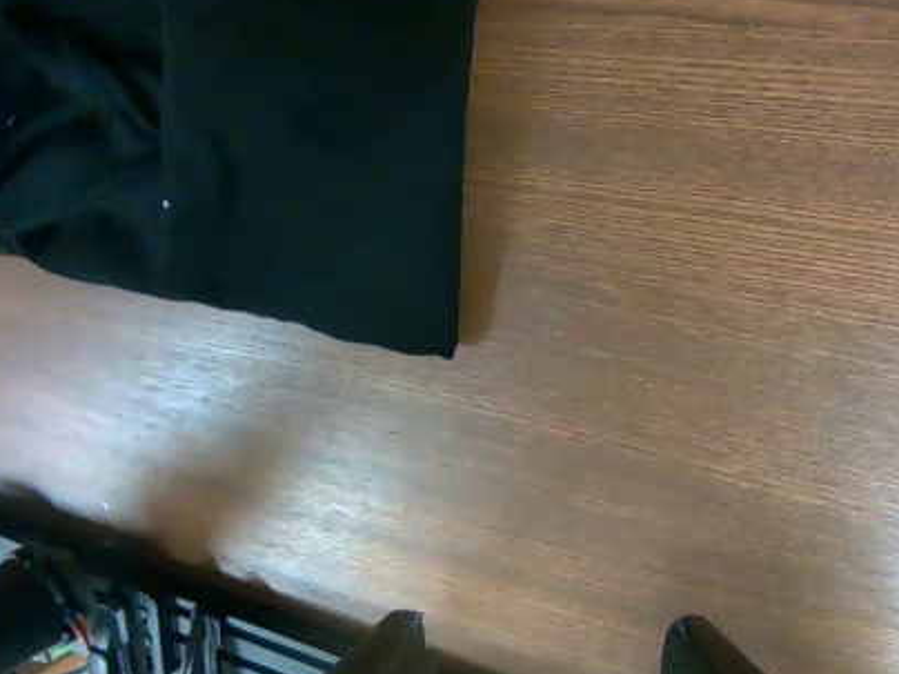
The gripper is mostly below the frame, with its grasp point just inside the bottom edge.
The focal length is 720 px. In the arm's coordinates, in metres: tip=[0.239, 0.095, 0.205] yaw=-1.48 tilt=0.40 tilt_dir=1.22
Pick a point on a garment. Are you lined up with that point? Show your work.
Garment: at (201, 145)
Where the gripper would land: (737, 343)
Gap right in the picture ≈ -0.231 m
Gap up in the picture ≈ 0.077 m
Picture right, in the arm's axes = (cos(yaw), sin(yaw)) = (cos(-1.48), sin(-1.48)) = (0.091, -0.996)
Picture up, in the arm's axes = (-sin(yaw), cos(yaw)) = (0.996, 0.091)
Move = gap right × picture right + gap up × picture up = -0.231 × (0.091, -0.996) + 0.077 × (0.996, 0.091) = (0.056, 0.237) m
New position = tip + move = (0.239, 0.095) + (0.056, 0.237) = (0.295, 0.332) m
Distance to move = √(0.056² + 0.237²) = 0.244 m
Lined up (within 0.02 m)? 0.244 ≥ 0.02, so no
